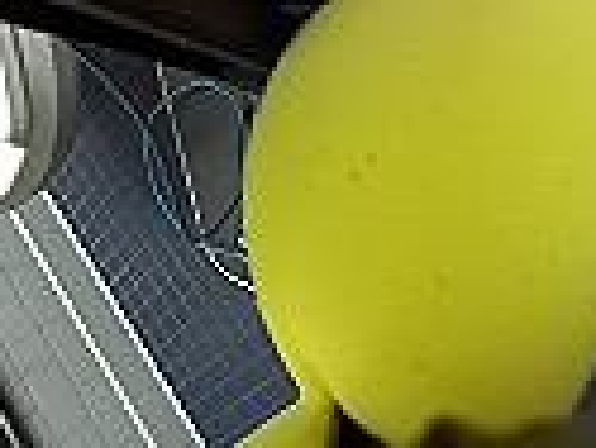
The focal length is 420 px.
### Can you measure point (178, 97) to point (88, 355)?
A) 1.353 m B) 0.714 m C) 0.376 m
B)

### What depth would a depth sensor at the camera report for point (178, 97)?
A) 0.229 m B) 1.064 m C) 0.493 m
C)

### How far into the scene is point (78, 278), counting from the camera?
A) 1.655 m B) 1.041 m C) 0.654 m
B)

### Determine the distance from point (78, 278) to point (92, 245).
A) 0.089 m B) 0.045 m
A)

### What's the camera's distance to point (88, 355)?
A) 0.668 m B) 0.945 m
B)

